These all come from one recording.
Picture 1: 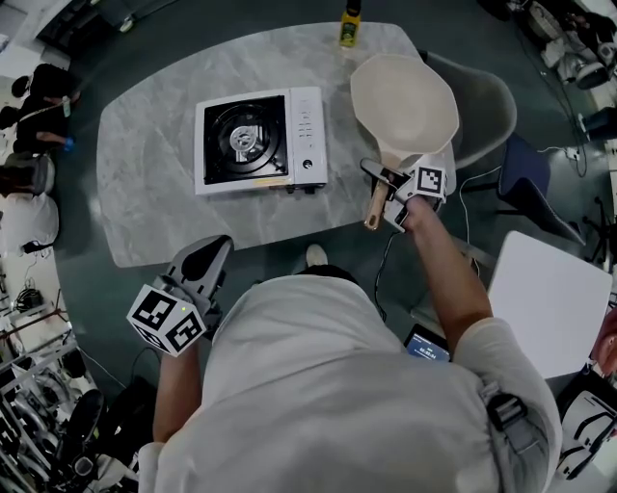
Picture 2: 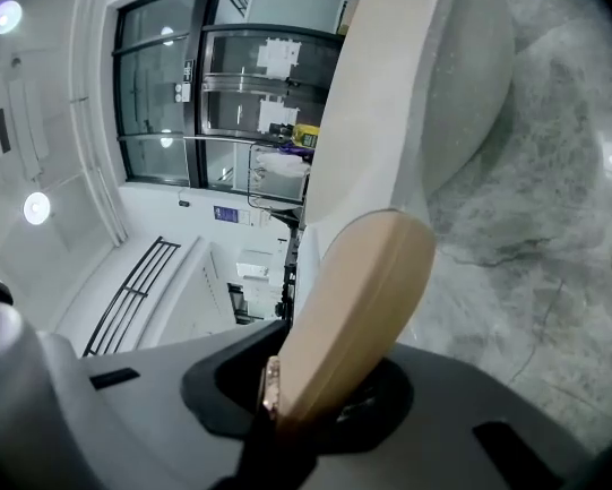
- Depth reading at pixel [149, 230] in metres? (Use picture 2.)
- approximately 3.00 m
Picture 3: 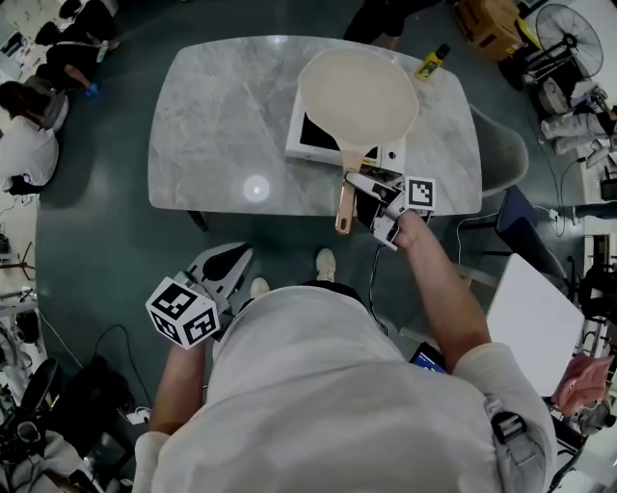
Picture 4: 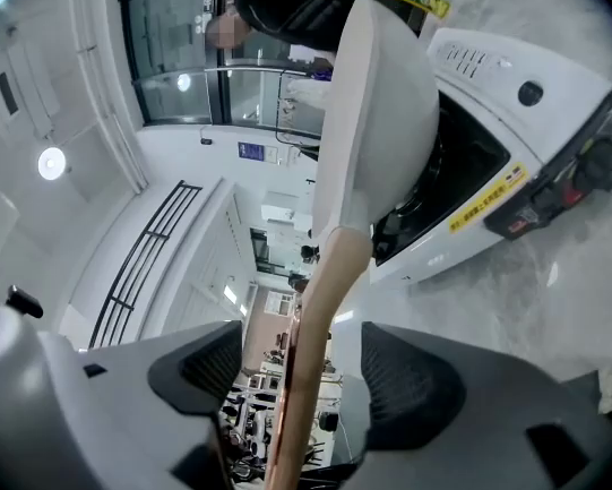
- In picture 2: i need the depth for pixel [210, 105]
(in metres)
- approximately 1.88 m
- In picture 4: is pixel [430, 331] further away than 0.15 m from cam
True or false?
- true
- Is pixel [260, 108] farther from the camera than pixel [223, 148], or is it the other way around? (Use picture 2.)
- pixel [223, 148]
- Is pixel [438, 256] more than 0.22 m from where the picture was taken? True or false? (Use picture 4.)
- false
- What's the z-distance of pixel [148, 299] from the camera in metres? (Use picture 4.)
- approximately 1.74 m
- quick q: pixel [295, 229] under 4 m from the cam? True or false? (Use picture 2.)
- true
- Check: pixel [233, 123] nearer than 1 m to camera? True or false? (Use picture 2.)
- false
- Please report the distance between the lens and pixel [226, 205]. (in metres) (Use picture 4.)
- approximately 3.09 m
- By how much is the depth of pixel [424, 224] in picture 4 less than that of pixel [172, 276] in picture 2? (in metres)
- 2.30 m
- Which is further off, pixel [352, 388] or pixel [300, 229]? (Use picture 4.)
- pixel [300, 229]
